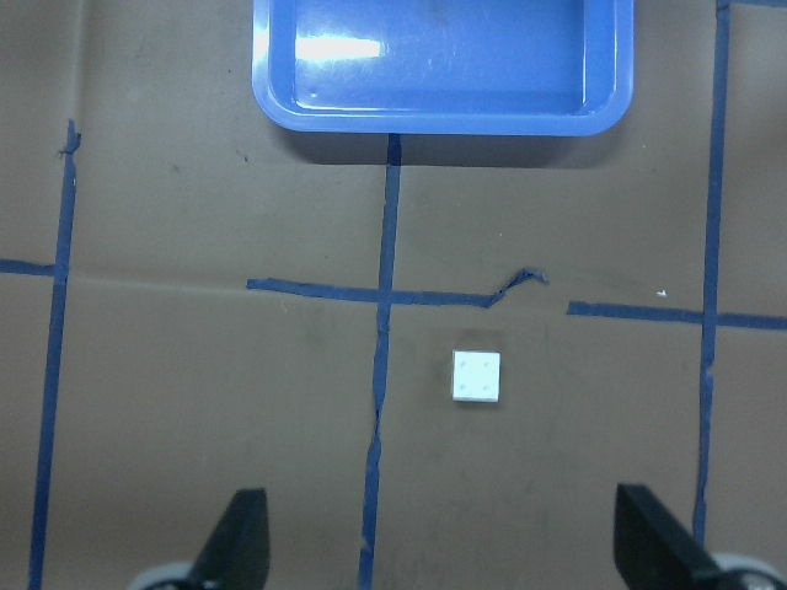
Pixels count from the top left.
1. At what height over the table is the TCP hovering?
0.26 meters.
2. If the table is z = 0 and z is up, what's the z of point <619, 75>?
0.03 meters.
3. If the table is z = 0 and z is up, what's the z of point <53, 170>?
0.00 meters.
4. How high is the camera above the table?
0.42 meters.
